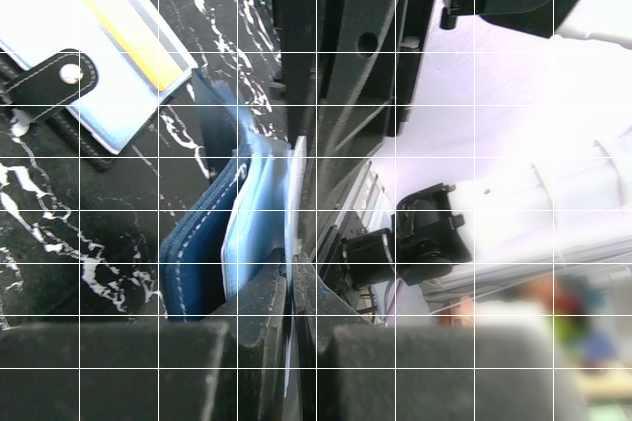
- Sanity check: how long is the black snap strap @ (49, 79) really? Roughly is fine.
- 5 centimetres
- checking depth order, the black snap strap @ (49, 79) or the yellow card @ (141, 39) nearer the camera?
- The black snap strap
